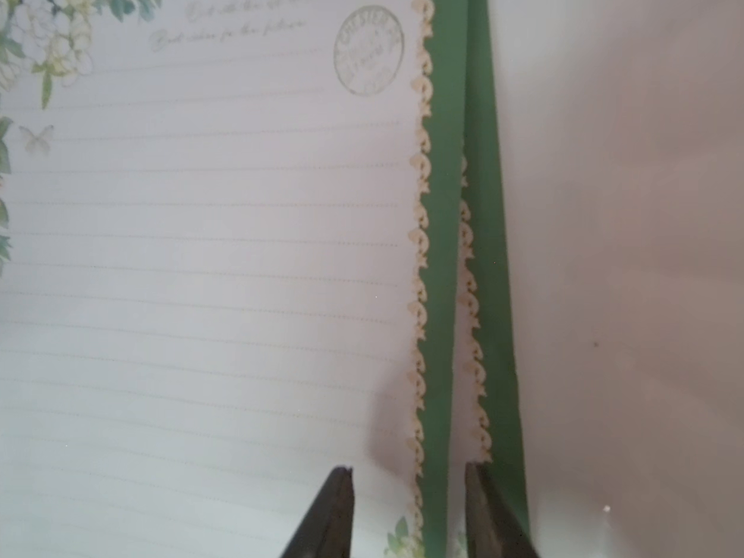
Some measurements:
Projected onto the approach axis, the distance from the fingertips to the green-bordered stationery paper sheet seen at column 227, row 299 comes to 3.9 centimetres.
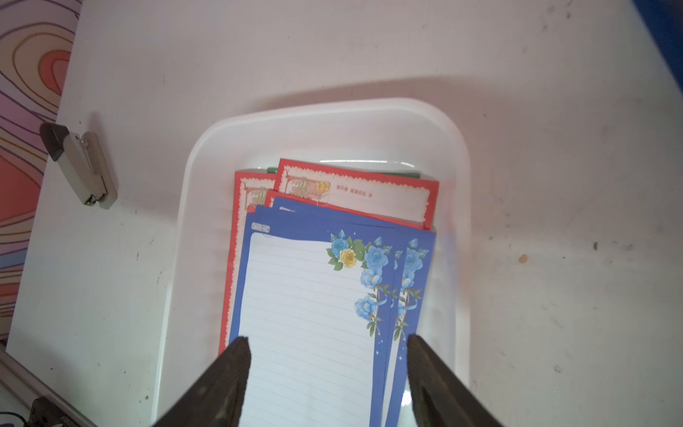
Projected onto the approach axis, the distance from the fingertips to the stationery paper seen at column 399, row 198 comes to 14.9 centimetres.
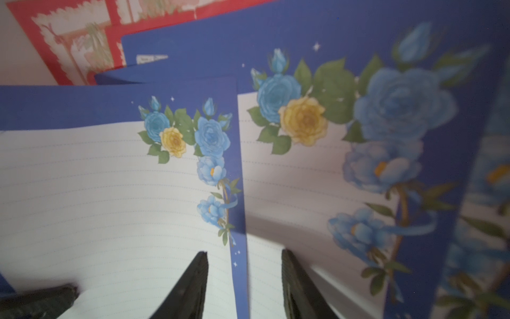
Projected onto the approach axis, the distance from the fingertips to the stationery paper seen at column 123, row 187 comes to 4.1 centimetres.
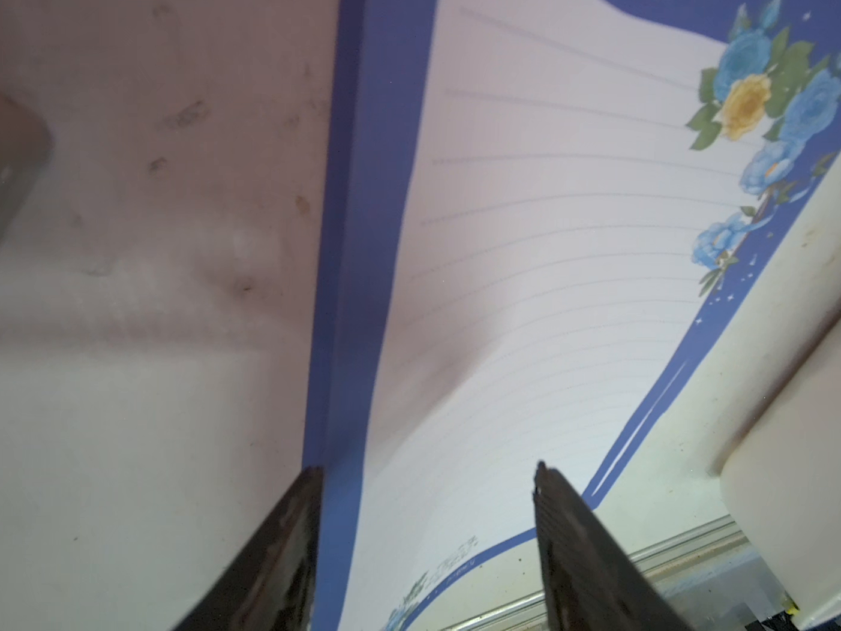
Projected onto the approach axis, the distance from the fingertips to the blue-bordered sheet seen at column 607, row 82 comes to 4.1 centimetres.
